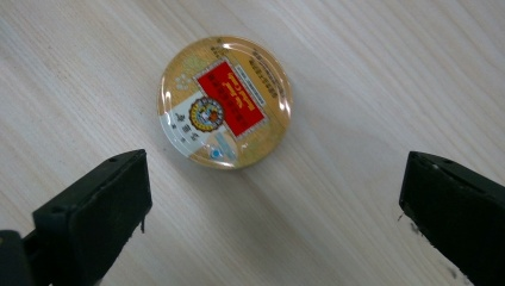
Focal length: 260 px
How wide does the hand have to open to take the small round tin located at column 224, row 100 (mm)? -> about 67 millimeters
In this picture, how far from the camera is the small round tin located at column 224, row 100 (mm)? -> about 130 millimeters
